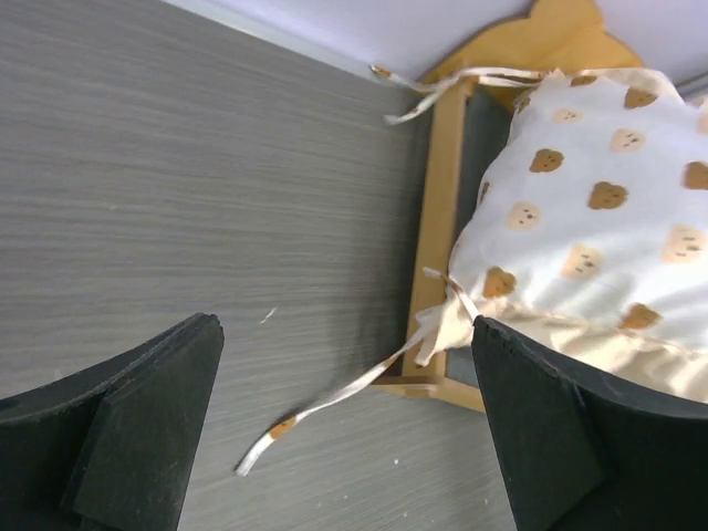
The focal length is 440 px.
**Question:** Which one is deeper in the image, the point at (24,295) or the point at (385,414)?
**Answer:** the point at (385,414)

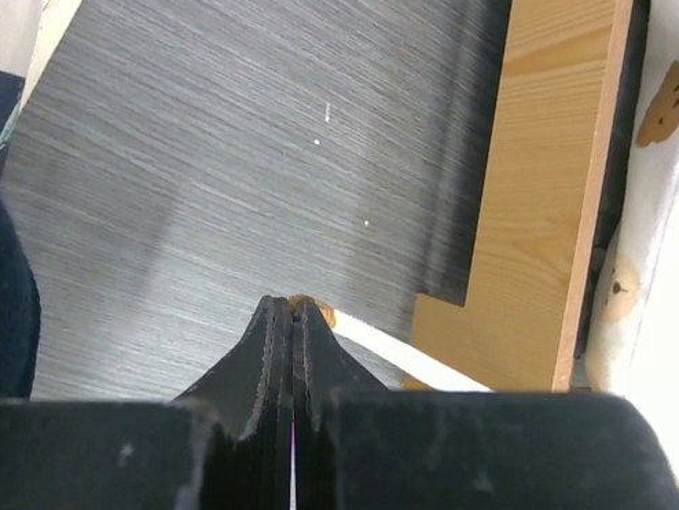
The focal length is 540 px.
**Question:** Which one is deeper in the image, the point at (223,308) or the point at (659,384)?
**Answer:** the point at (223,308)

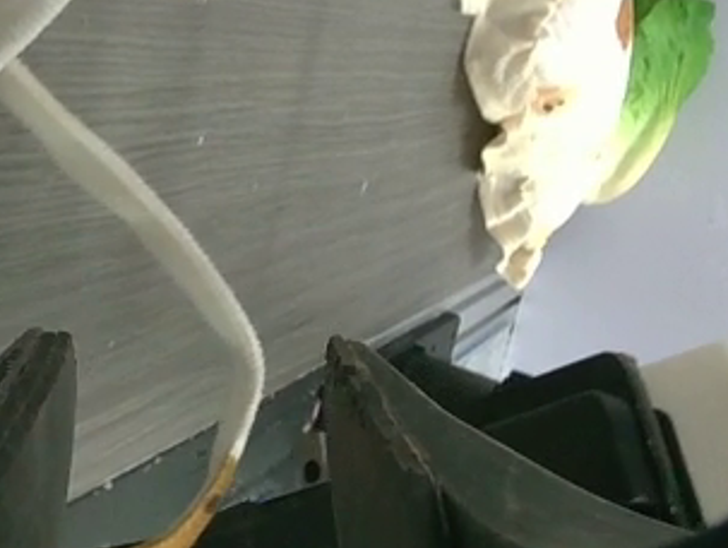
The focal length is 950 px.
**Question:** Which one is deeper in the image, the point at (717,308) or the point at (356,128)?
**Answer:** the point at (717,308)

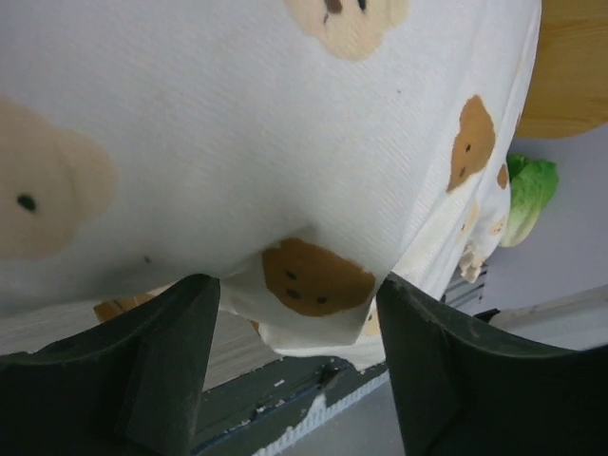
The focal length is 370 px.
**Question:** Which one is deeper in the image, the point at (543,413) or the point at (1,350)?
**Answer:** the point at (1,350)

